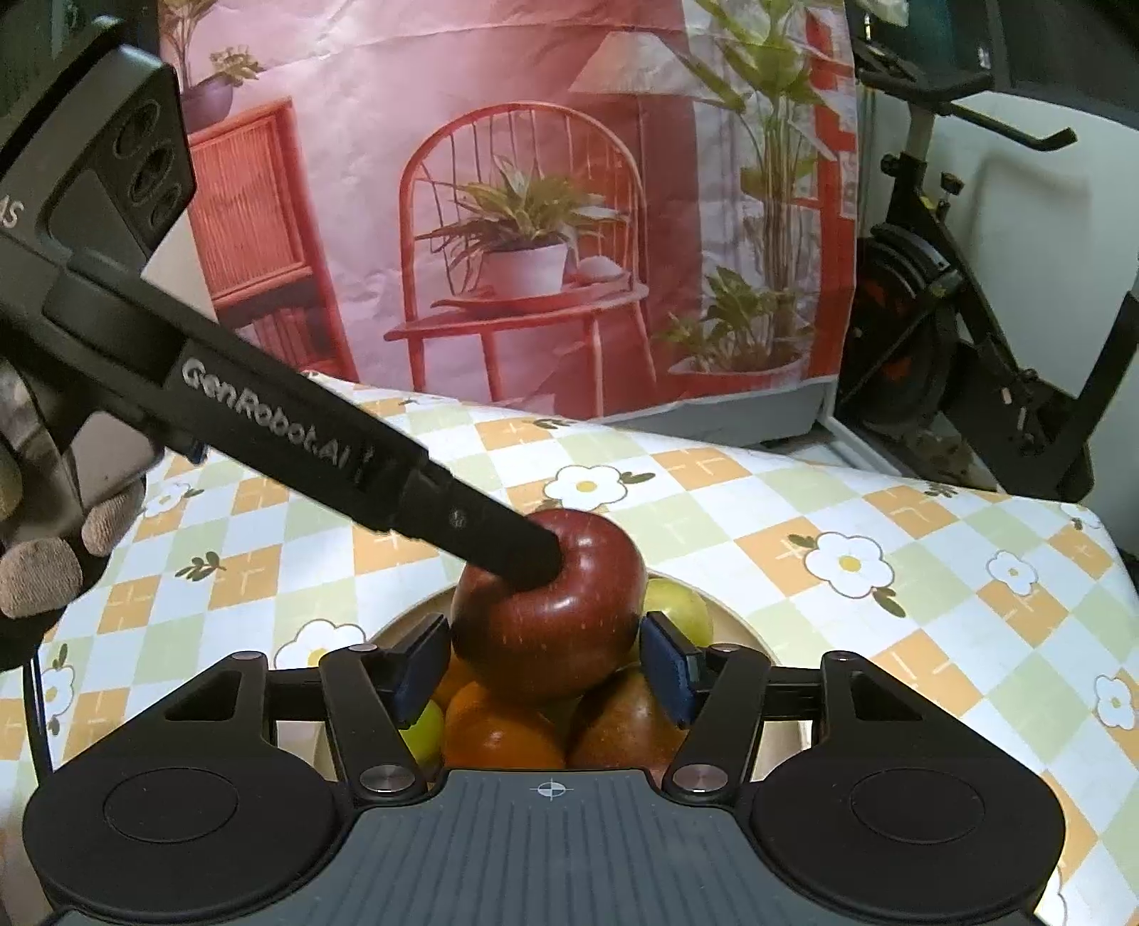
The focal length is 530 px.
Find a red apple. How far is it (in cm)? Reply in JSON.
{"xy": [552, 641], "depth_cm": 12.7}
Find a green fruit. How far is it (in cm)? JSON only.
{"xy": [428, 744], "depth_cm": 17.9}
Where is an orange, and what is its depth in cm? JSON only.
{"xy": [488, 731], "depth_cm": 15.4}
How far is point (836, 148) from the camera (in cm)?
77.0
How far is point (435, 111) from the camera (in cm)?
63.2
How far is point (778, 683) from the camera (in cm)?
8.9
